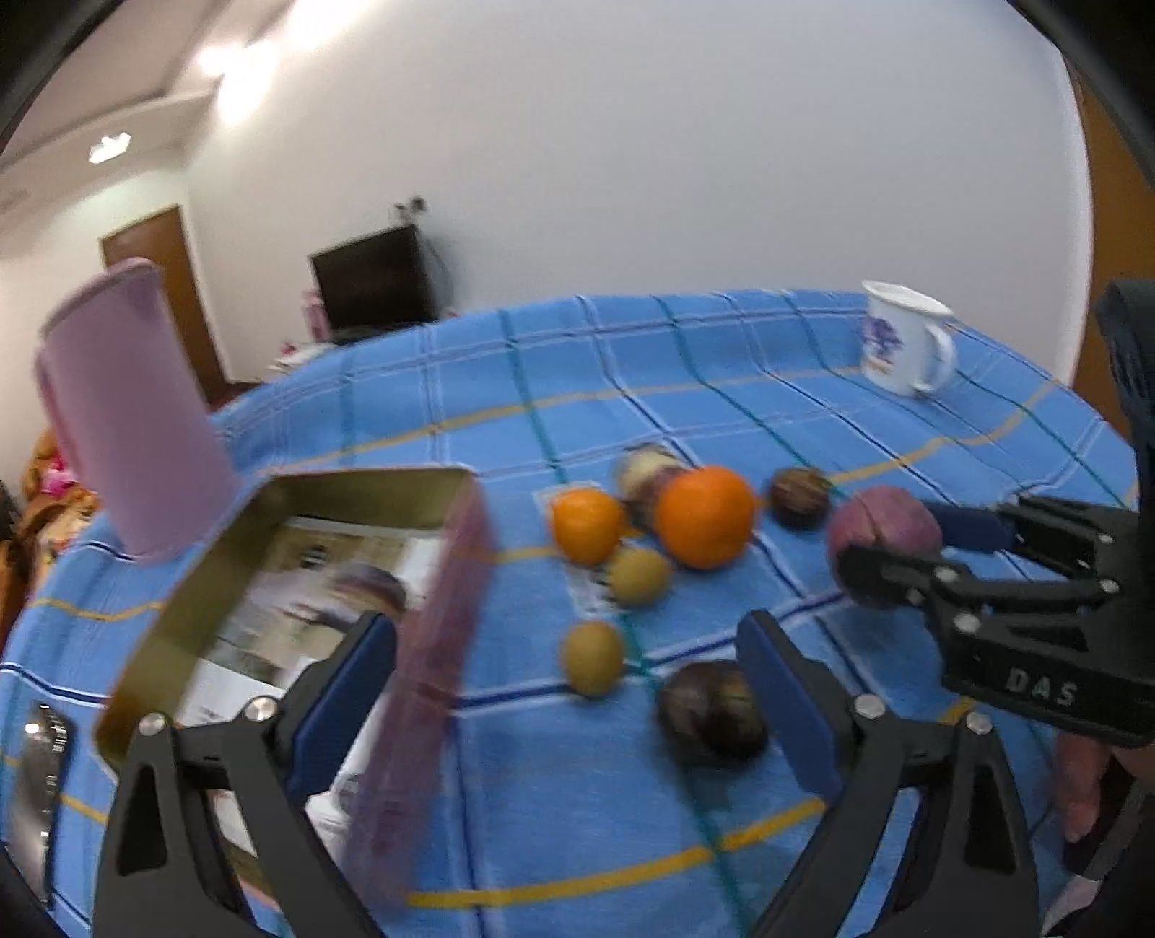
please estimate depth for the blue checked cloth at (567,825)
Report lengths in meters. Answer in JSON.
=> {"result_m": 0.11}
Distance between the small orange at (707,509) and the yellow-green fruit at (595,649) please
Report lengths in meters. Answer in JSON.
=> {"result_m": 0.07}
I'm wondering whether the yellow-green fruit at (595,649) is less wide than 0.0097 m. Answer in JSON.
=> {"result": false}
